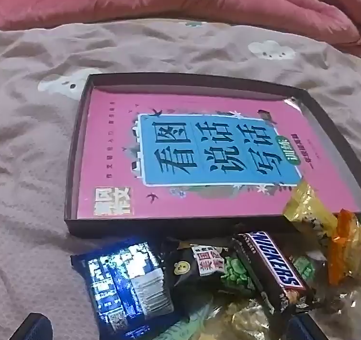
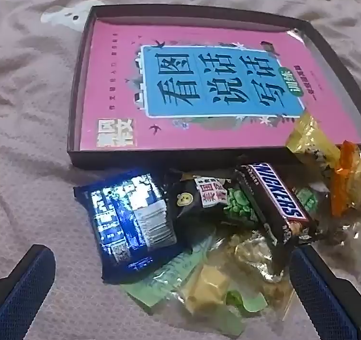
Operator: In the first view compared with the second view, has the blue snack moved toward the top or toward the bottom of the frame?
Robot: toward the bottom
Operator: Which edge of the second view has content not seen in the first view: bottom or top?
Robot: bottom
